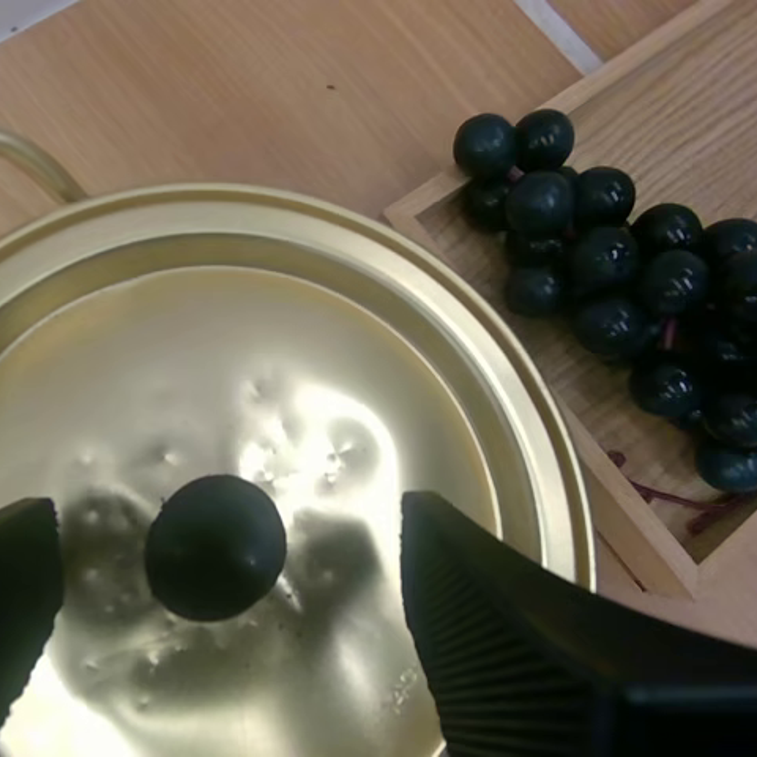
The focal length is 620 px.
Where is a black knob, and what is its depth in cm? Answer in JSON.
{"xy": [213, 546], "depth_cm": 10.6}
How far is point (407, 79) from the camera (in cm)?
24.9
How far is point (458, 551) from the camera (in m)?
0.090
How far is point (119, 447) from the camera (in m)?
0.136
